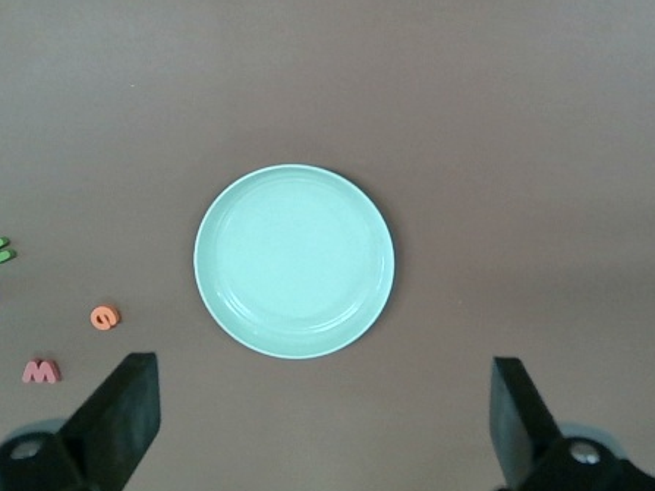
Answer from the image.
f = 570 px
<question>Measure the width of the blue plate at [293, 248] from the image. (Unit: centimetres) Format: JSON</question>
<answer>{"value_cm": 19.7}</answer>
